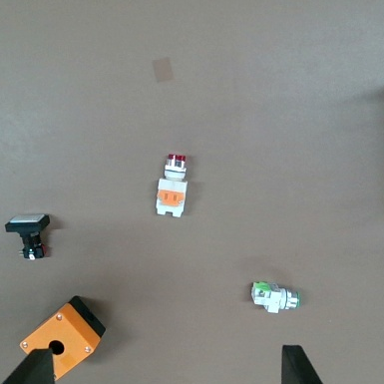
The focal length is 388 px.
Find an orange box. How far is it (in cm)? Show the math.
Position in the image: (63, 337)
Edges: (47, 320), (82, 360)
Size in the image = √((82 - 47)² + (360 - 320)²) = 53 px
Physical size ≈ 7.2 cm
Depth = focal length · physical size / size in the image = 388 · 7.2 / 53 = 52.7 cm
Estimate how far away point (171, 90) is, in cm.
52.0
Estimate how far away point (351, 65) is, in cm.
50.7
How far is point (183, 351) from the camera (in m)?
0.579
